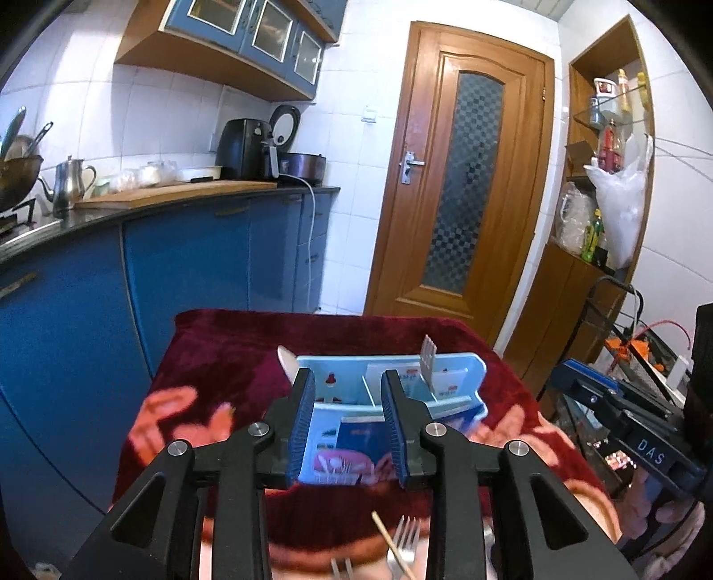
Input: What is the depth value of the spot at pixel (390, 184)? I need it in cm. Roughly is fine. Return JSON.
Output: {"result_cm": 136}
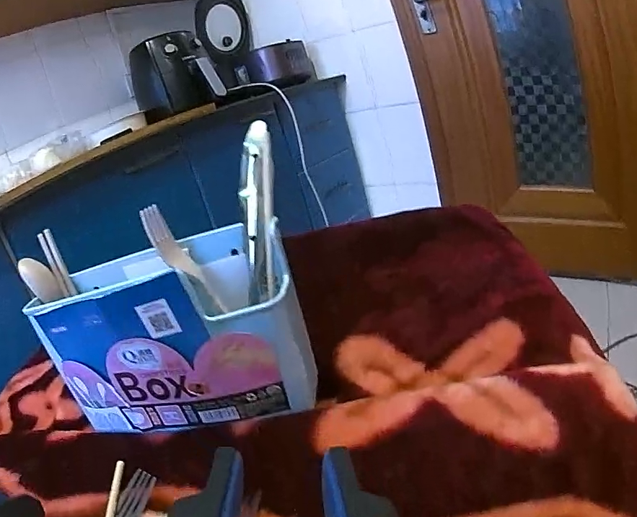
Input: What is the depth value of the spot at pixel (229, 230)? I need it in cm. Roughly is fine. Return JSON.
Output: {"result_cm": 30}
